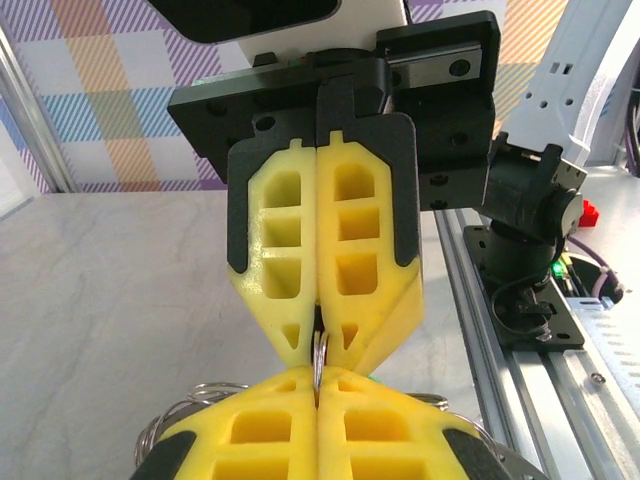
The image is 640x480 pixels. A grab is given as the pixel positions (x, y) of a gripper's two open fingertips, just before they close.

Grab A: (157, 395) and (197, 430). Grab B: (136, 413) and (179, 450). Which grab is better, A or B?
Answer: B

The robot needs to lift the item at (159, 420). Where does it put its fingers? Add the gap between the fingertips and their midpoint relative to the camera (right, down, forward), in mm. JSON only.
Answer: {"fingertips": [[146, 409], [160, 475]], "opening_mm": 61, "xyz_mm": [-124, 153, 300]}

